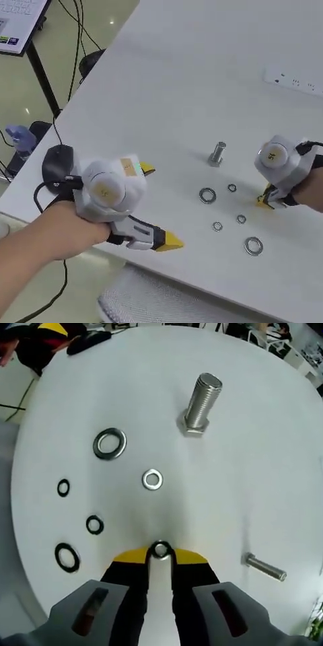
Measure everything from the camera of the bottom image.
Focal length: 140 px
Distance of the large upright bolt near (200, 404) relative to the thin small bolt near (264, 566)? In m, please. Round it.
approximately 0.15 m
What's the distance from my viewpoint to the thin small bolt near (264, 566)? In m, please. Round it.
approximately 0.09 m
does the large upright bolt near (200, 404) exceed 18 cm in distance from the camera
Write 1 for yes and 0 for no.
0
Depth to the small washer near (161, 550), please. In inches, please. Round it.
approximately 5 in
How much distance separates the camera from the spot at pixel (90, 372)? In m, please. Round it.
approximately 0.15 m
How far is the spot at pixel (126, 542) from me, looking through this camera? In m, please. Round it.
approximately 0.12 m
